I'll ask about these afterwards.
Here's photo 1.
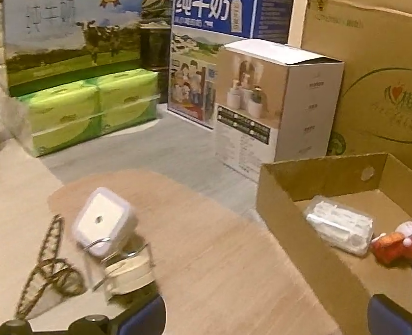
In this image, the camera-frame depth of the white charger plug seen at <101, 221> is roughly 37.2 centimeters.
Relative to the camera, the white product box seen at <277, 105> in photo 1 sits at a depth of 45.1 centimeters.
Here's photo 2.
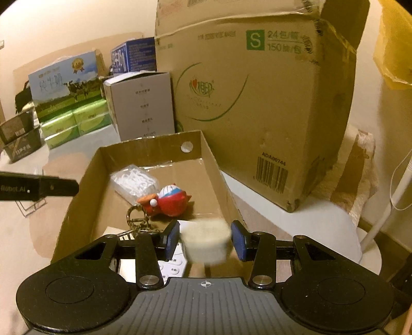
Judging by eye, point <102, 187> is 32.2 centimeters from the camera.
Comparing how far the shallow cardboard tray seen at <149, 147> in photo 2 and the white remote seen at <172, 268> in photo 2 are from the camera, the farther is the shallow cardboard tray.
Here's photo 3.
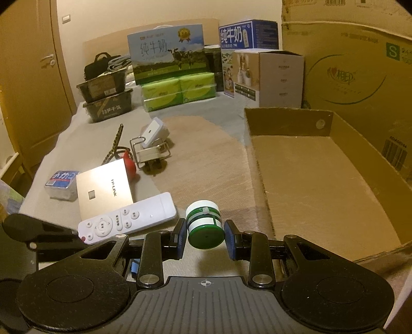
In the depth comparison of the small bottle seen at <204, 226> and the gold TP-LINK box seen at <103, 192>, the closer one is the small bottle.
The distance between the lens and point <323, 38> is 26.9 centimeters.
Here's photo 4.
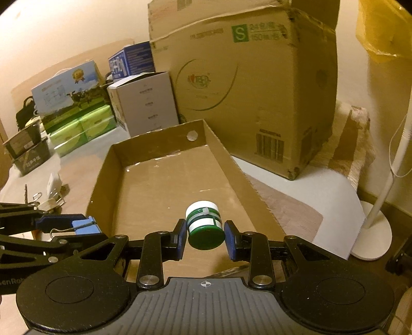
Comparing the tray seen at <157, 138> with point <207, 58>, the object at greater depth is the tray seen at <157, 138>.
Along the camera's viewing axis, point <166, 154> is 42.4 centimeters out.
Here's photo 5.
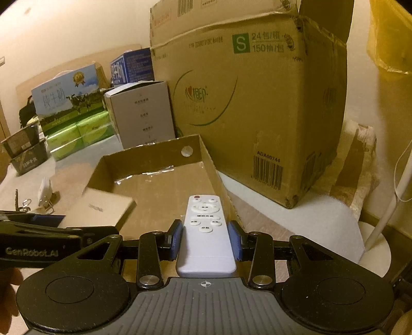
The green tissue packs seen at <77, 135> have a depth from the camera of 56.4 centimeters.
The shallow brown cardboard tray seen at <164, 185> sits 35.9 centimeters from the camera.
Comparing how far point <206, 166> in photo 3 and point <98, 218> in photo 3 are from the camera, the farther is point <206, 166> in photo 3.
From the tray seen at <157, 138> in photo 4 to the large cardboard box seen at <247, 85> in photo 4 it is 22.0 centimeters.
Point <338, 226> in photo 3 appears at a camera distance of 19.7 centimeters.
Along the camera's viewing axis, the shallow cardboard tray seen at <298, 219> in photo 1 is 35.0 centimeters out.
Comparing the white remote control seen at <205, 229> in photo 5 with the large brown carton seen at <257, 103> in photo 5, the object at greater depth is the large brown carton.
